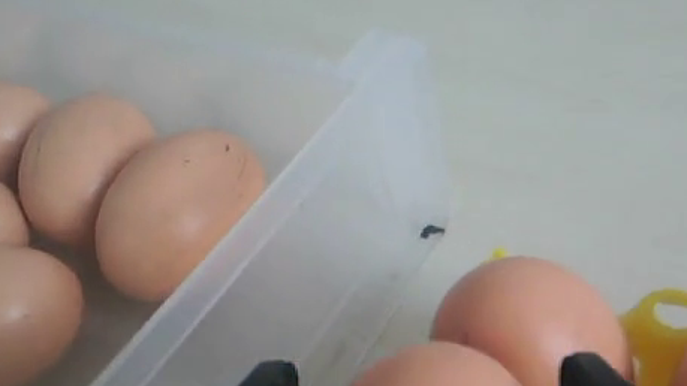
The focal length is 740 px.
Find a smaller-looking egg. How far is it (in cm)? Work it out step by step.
Pixel: (80, 145)
Edges: (36, 229), (115, 97)
Span in the image = √((115 - 36)² + (229 - 97)²) = 154 px
Physical span ≈ 4.9 cm
Distance from the camera = focal length · physical span / span in the image = 740 · 4.9 / 154 = 23.5 cm
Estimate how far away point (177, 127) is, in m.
0.262
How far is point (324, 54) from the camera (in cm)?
32.8
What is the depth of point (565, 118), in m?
0.281
